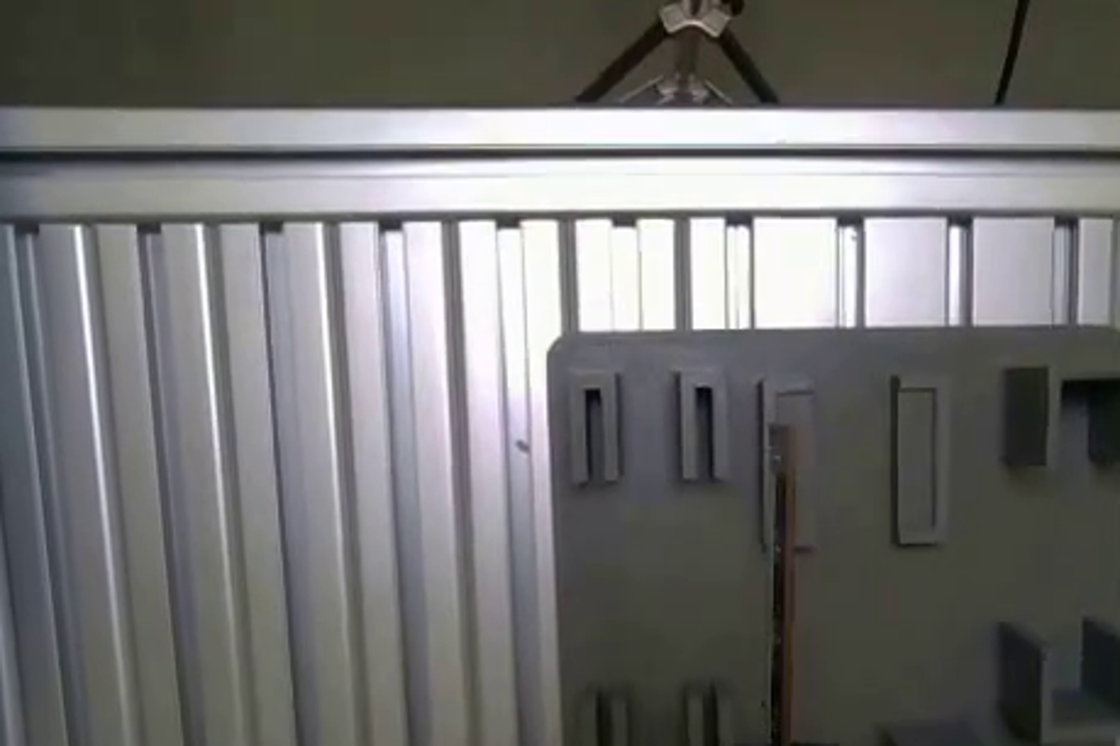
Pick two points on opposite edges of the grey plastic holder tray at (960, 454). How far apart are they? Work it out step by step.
True size: about 20.4 cm
Edges: (560, 581), (1119, 578)
Size in pixels = sqrt((1119 - 560)^2 + (581 - 578)^2) = 559 px
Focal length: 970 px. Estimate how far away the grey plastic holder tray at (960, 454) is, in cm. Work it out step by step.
Depth = focal length * true size / size in pixels = 970 * 20.4 / 559 = 35.4 cm
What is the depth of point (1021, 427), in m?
0.326
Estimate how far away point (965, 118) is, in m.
0.336
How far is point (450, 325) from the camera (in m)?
0.332
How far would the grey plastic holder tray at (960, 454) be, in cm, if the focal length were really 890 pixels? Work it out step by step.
Depth = focal length * true size / size in pixels = 890 * 20.4 / 559 = 32.5 cm
